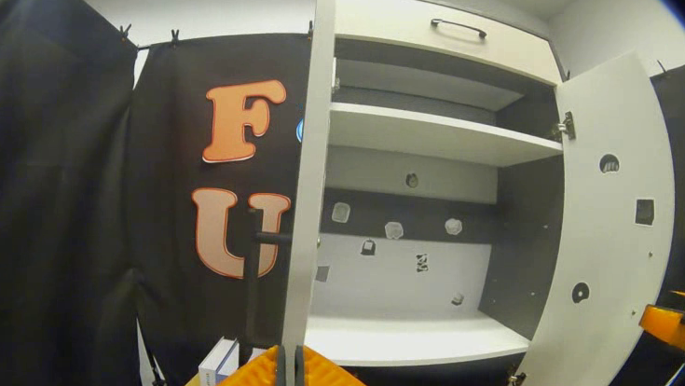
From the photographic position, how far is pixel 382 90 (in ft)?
1.085

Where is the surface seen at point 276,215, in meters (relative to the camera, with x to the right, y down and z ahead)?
(-0.088, 0.035, 0.391)

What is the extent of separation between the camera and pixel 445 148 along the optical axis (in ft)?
0.905

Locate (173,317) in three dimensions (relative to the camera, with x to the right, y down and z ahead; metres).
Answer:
(-0.247, 0.214, 0.358)

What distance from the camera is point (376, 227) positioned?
32.9 cm

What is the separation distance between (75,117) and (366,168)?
1.177 ft

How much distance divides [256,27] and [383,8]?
0.321m

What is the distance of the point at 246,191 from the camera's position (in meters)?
0.388

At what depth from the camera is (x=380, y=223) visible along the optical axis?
330 millimetres

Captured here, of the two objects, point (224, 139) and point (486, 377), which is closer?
point (486, 377)

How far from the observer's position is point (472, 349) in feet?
0.673

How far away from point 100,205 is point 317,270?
289mm

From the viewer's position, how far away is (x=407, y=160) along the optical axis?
0.334 meters

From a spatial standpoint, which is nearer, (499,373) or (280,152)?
(499,373)

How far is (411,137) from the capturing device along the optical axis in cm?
25.1

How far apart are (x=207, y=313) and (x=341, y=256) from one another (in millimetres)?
236

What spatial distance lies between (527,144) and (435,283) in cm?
20.7

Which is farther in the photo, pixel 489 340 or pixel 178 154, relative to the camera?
pixel 178 154

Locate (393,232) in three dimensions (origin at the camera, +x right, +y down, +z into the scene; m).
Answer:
(0.059, 0.050, 0.330)

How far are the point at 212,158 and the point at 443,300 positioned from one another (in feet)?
1.216

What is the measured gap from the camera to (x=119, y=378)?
0.852ft
